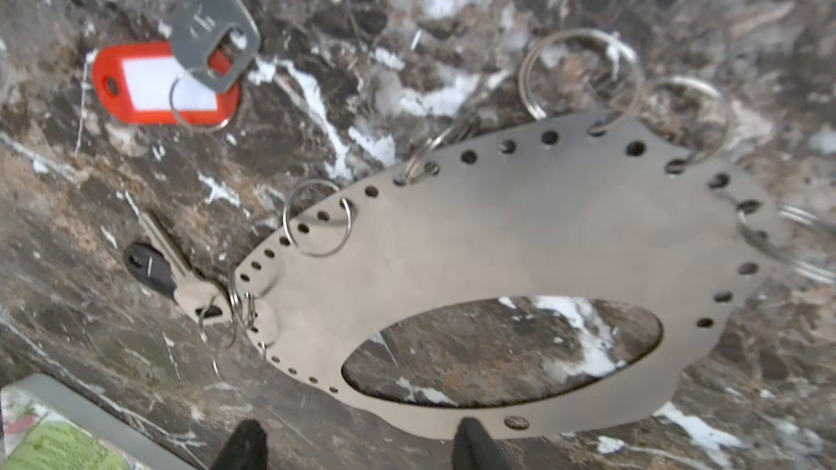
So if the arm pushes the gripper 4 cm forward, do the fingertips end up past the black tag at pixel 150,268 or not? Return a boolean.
False
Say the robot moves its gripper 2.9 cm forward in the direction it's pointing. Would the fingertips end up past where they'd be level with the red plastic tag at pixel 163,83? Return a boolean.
False
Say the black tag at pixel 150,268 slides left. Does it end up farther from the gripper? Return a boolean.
True
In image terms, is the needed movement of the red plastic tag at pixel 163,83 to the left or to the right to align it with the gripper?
right
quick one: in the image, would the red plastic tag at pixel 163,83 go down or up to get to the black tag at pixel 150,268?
down
